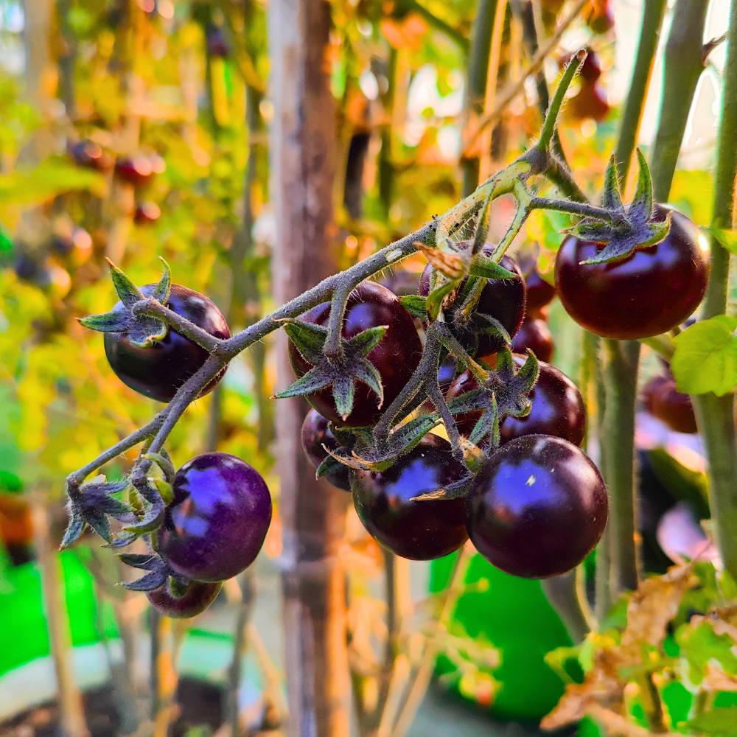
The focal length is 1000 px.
Is the small purple fruit seen at [215, 517] more distant from the camera than 0.1 m? yes
Camera distance of the green stem segment seen at [620, 461]? Measure in m. 0.280 m
What depth would a depth sensor at the camera report for the dark maroon tomato seen at [634, 283]? Measure in m. 0.208 m
Straight-line distance, the dried brown leaf seen at [654, 609] to the dark maroon tomato seen at [634, 283]? Measure in m. 0.104 m
